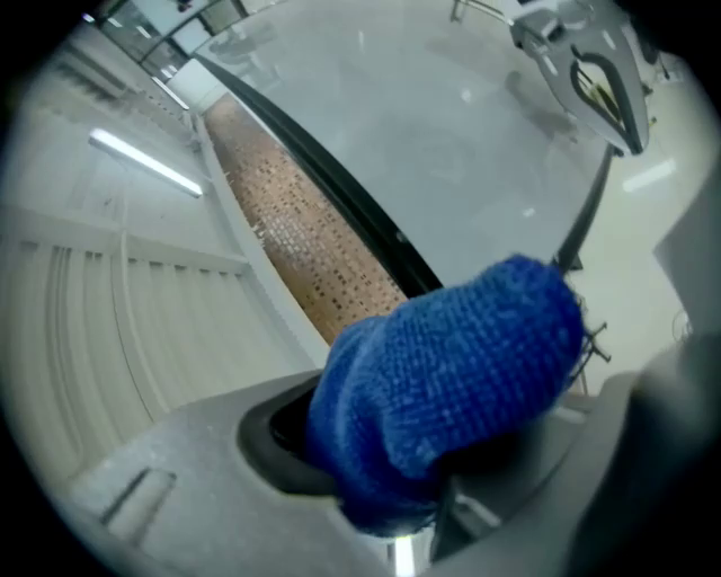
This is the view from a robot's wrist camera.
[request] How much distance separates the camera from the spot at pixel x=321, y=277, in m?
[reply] Approx. 1.416m
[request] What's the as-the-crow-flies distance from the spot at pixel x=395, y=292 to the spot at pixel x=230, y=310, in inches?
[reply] Approx. 53.0in
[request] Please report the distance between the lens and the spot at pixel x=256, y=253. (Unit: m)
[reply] Approx. 1.473m
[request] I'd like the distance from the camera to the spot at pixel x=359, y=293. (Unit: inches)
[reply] Approx. 54.6in
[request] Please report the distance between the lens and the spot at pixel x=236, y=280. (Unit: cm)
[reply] Approx. 139.9cm
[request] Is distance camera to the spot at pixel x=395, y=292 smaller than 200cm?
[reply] Yes
